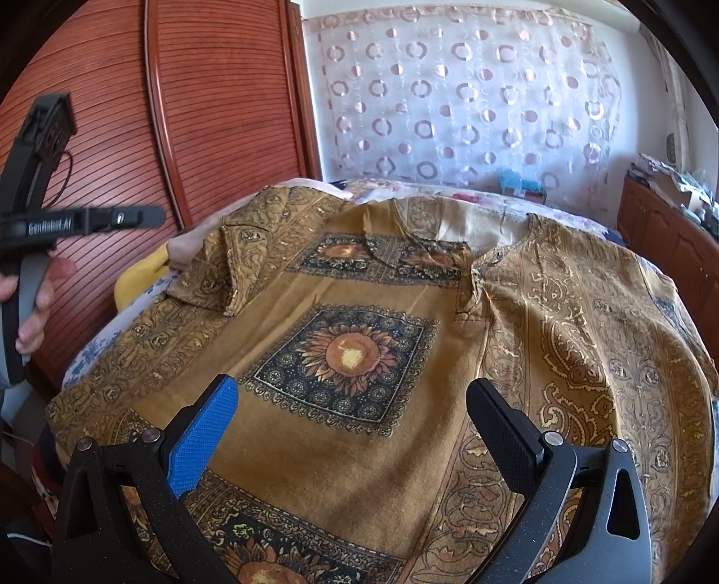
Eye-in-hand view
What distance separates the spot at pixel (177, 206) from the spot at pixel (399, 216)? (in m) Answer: Around 0.751 m
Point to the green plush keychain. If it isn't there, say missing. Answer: missing
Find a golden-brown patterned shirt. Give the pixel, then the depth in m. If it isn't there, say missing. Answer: (360, 350), 0.182 m
